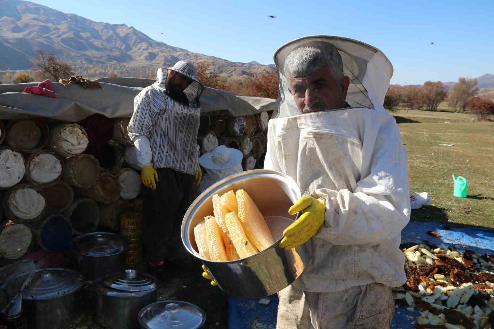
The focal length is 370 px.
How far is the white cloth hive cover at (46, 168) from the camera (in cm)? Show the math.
Edge pixels: (27, 168), (62, 168)
Actual size ≈ 32.7 cm
Size in the image = 62 - 27 = 35 px
Depth = focal length × actual size / size in the image = 370 × 32.7 / 35 = 345.7 cm
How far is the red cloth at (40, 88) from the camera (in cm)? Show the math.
Edge pixels: (23, 90), (57, 96)
Actual size ≈ 33.3 cm
Size in the image = √((57 - 23)² + (96 - 90)²) = 35 px
Depth = focal length × actual size / size in the image = 370 × 33.3 / 35 = 352.0 cm
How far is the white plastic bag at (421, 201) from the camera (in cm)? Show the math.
Edge pixels: (410, 200), (430, 200)
Actual size ≈ 33.6 cm
Size in the image = 430 - 410 = 20 px
Depth = focal length × actual size / size in the image = 370 × 33.6 / 20 = 621.6 cm
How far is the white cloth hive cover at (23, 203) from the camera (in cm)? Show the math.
Edge pixels: (6, 203), (45, 203)
Actual size ≈ 35.2 cm
Size in the image = 45 - 6 = 39 px
Depth = focal length × actual size / size in the image = 370 × 35.2 / 39 = 333.9 cm
